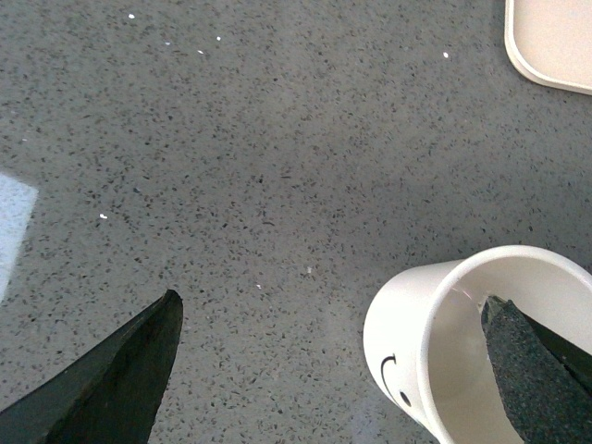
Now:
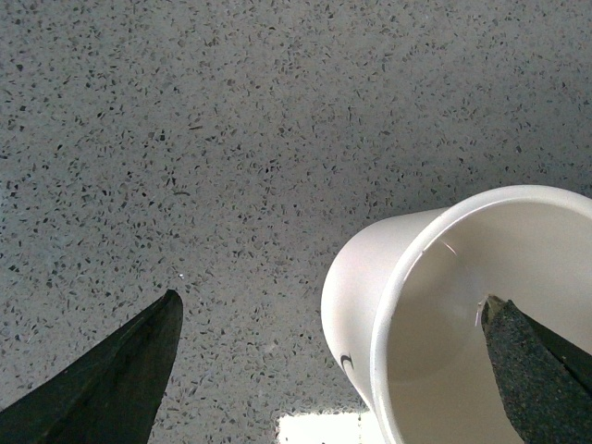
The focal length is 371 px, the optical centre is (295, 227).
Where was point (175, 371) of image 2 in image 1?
[242, 361]
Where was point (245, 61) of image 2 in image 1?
[328, 134]
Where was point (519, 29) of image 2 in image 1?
[535, 138]
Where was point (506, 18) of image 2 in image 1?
[526, 129]
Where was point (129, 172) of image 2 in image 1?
[233, 202]
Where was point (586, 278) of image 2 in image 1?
[573, 324]
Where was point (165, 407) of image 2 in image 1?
[229, 389]
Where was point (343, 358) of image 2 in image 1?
[386, 360]
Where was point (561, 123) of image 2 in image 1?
[566, 213]
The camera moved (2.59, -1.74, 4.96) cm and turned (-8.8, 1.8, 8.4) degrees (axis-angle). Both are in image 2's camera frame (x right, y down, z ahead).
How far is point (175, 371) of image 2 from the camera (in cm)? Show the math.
In image 1: (242, 361)
Lens distortion: small
Without the rotation = (242, 361) rotated by (8.8, -1.8, -8.4) degrees = (248, 307)
Parallax in x = 248 − 175 = 73 px
Pixels from centre = 248 − 295 = -47 px
Depth = (focal length × move right − pixels from centre × move ahead) / parallax = (371 × 2.59 − (-47) × 4.96) / 73 = (960.89 − (-233.12)) / 73 = 1194.01 / 73 = 16.4 cm
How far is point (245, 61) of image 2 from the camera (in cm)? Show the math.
In image 1: (328, 134)
Lens distortion: small
Without the rotation = (328, 134) rotated by (8.8, -1.8, -8.4) degrees = (299, 68)
Parallax in x = 299 − 245 = 54 px
Pixels from centre = 299 − 295 = 4 px
Depth = (focal length × move right − pixels from centre × move ahead) / parallax = (371 × 2.59 − 4 × 4.96) / 54 = (960.89 − 19.84) / 54 = 941.05 / 54 = 17.4 cm
